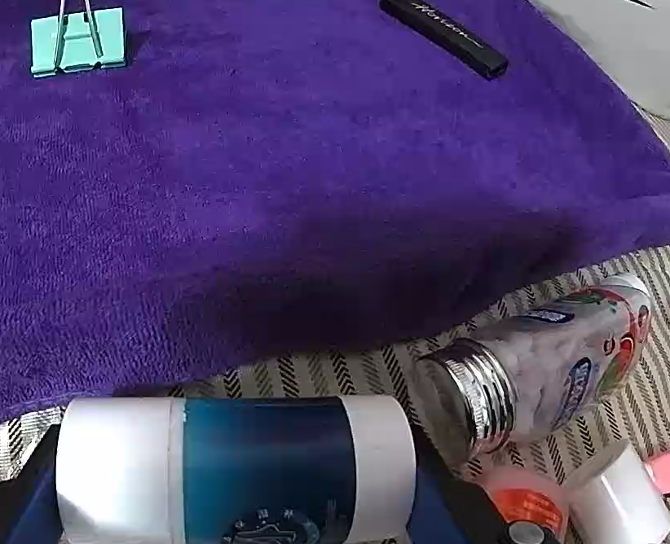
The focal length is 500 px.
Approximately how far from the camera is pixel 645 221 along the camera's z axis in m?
0.166

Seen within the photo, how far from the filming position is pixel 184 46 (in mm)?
203

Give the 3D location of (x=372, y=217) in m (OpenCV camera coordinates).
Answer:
(0.013, -0.019, 0.171)

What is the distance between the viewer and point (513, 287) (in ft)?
0.519

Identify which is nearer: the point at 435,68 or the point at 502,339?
the point at 502,339

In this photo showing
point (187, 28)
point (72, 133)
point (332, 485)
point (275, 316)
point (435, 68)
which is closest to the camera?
point (332, 485)

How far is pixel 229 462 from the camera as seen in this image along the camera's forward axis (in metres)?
0.090

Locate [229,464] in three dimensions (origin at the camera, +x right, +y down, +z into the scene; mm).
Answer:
(-19, 37, 90)

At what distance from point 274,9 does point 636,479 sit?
10.03 inches

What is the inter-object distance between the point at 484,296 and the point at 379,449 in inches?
2.76

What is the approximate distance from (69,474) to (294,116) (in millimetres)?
152

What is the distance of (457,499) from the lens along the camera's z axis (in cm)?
8.5

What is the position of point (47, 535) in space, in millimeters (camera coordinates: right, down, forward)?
(-52, 50, 73)

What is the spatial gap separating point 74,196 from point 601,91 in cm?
24.6

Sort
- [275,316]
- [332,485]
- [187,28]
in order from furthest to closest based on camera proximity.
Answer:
1. [187,28]
2. [275,316]
3. [332,485]

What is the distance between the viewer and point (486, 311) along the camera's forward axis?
16.5 cm

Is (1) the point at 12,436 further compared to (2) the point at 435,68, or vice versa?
(2) the point at 435,68

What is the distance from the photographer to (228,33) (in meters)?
0.215

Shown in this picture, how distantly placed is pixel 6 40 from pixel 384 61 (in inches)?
7.18

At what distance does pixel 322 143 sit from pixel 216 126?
0.132 feet

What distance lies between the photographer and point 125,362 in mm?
109

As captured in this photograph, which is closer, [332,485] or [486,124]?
[332,485]

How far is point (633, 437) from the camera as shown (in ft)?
0.508
